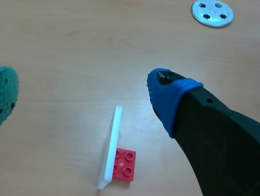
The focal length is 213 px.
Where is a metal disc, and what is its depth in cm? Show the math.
Pixel: (212, 12)
Edges: (190, 7), (232, 18)
Size in the image = sqrt((232 - 190)**2 + (18 - 7)**2) = 43 px
Real size ~ 7.6 cm
Depth = focal length * real size / size in the image = 213 * 7.6 / 43 = 37.6 cm
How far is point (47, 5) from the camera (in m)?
0.408
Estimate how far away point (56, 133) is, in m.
0.277
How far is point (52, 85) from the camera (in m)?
0.315
